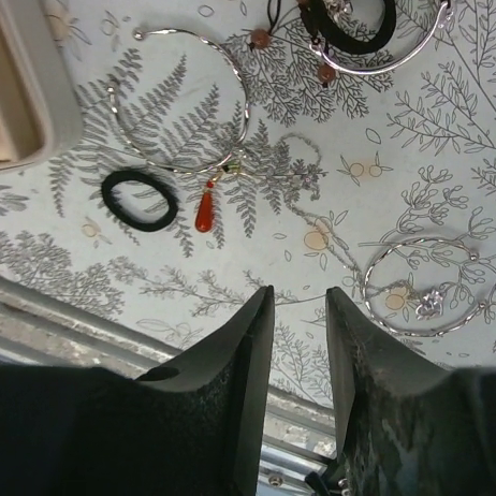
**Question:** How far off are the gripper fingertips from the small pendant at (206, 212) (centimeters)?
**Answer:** 8.8 centimeters

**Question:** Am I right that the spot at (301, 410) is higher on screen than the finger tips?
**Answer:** No

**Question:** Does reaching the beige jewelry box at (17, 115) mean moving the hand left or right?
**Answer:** Left

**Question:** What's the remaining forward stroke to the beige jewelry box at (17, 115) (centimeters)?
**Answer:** 7.7 centimeters

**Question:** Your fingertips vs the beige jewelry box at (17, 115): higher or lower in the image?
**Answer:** Lower

